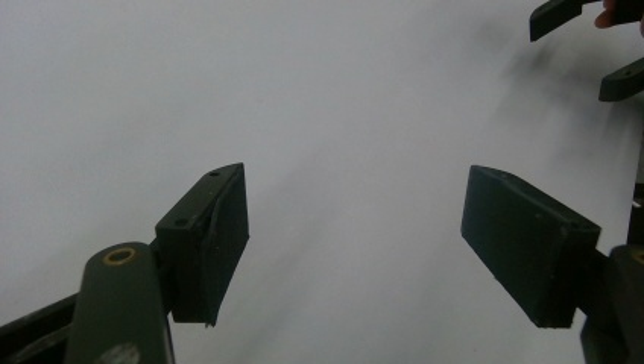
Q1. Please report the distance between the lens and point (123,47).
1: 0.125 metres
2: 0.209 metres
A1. 2

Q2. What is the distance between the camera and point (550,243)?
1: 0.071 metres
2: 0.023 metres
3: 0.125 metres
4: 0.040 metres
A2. 1

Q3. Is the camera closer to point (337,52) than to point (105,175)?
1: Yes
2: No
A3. 2

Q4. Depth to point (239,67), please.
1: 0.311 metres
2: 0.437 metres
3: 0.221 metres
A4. 3

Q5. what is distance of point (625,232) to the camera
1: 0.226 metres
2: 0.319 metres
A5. 1

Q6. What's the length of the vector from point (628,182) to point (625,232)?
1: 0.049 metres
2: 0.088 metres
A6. 1

